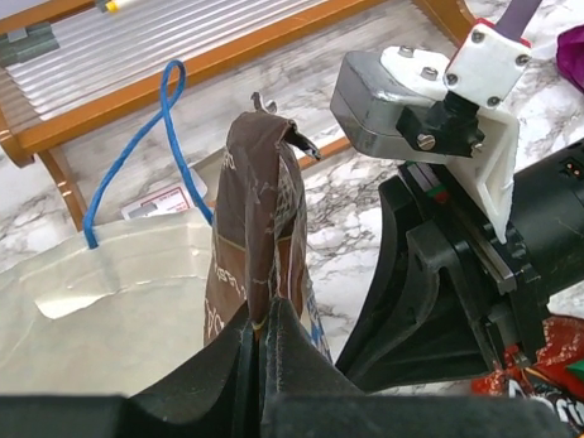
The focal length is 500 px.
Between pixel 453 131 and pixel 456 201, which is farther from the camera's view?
pixel 456 201

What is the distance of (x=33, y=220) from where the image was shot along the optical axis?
0.518 m

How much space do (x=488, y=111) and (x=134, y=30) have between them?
350mm

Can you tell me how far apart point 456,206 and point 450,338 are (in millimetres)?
74

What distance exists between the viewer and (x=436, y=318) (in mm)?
229

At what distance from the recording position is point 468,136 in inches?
6.56

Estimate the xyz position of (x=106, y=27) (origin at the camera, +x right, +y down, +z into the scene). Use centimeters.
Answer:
(-15.7, -16.3, 42.7)

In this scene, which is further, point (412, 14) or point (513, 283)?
point (412, 14)

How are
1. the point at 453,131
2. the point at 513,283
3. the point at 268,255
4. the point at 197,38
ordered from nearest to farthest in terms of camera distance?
the point at 268,255
the point at 453,131
the point at 513,283
the point at 197,38

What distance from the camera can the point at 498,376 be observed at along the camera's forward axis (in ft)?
1.313

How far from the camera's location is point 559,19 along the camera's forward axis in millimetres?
630

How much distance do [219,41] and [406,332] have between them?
0.964 feet

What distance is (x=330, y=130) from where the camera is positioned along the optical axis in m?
0.560

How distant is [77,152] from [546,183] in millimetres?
495

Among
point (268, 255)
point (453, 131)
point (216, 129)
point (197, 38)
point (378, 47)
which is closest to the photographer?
point (268, 255)

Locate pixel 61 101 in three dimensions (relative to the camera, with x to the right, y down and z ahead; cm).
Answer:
(-18.5, -9.4, 40.0)

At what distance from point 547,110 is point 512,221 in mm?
427

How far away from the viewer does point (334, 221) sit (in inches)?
19.96

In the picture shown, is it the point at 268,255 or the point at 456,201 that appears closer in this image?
the point at 268,255

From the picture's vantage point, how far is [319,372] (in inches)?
3.38

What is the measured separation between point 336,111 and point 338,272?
0.306 metres

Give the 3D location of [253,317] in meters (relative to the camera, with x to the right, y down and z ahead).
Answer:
(-0.010, 0.024, 0.121)

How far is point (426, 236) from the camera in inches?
7.74
